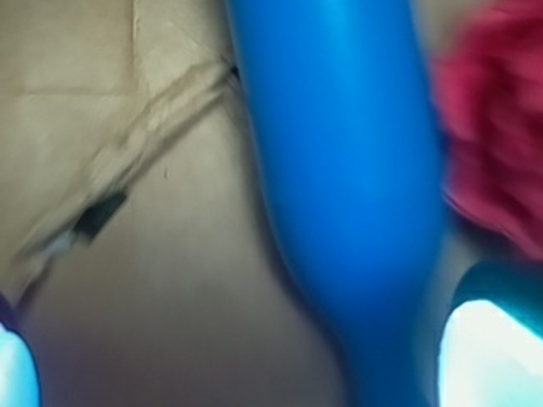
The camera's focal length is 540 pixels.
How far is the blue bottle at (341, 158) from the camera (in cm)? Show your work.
True size ≈ 3.4 cm
Edge pixels: (259, 175), (439, 139)
Size in the image = √((439 − 259)² + (175 − 139)²) = 184 px
Distance = focal length × true size ÷ size in the image = 540 × 3.4 ÷ 184 = 10.0 cm
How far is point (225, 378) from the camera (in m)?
0.112
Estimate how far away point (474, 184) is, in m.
0.100
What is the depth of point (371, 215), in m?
0.092
